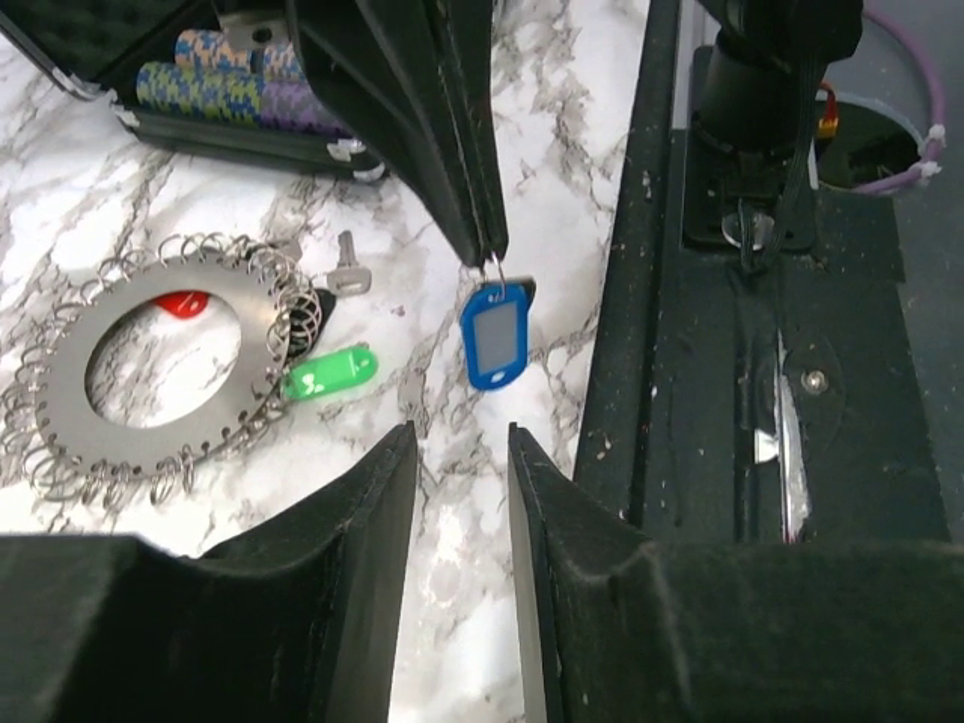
Input: If the case at pixel (92,45) gets towed away from the middle of the image, which side goes last, left or right?
Options: right | left
Output: right
Input: Suppose I rotate this shot 90° clockwise to make it portrait. Will the red key at pixel (186,305) sit lower or higher in the frame than the silver key at pixel (350,279)?
Options: lower | higher
Output: higher
Input: Would a gripper nudging the case at pixel (92,45) straight to the image's vertical midline push it right or left?
Options: left | right
Output: right
